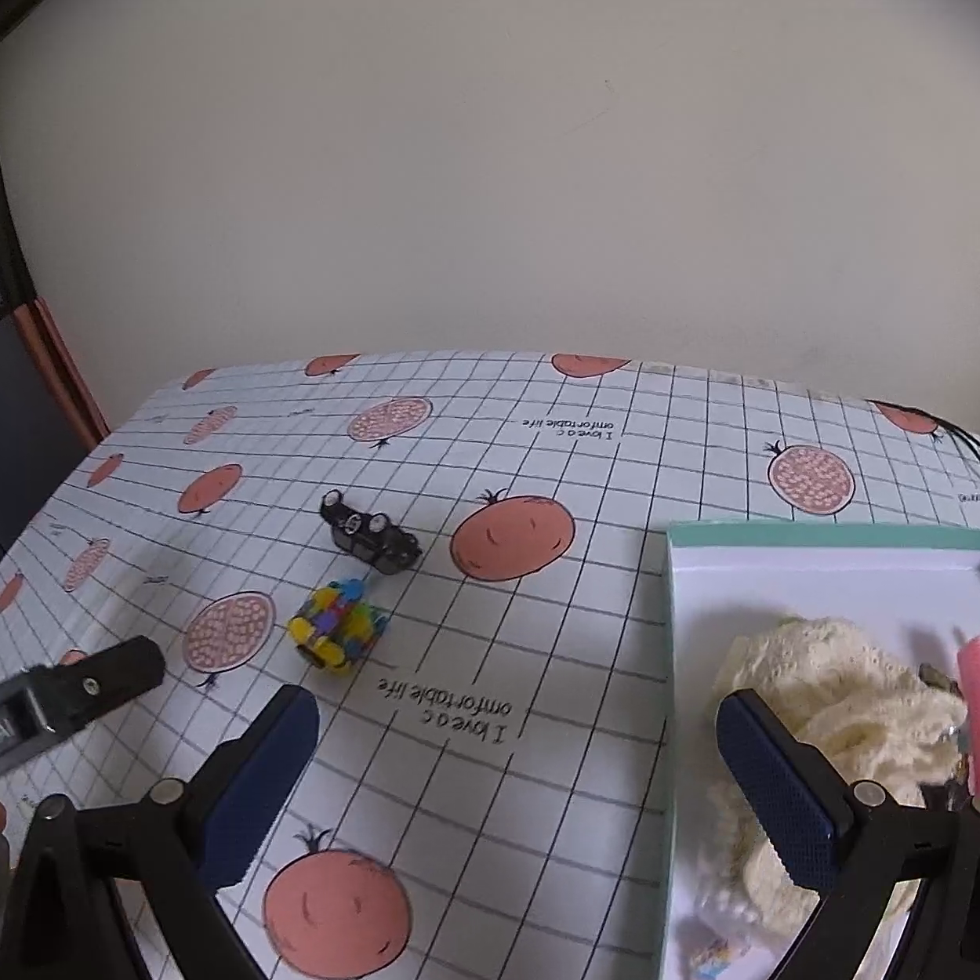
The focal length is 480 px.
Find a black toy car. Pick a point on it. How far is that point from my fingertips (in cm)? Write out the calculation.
Where the fingertips would meet: pixel (517, 681), depth ≈ 12.9 cm
Black toy car: pixel (363, 535), depth ≈ 25.3 cm
Ahead = object depth - fingertip depth = 25.3 - 12.9 = 12.4 cm
Right of the fingertips ≈ -8.3 cm
Down from the fingertips ≈ -4.4 cm
Total distance = sqrt(ahead^2 + right^2 + down^2) = sqrt(12.4^2 + (-8.3)^2 + (-4.4)^2) = 15.6 cm
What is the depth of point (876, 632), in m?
0.191
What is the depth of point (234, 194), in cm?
42.1
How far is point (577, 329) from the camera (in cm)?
41.7
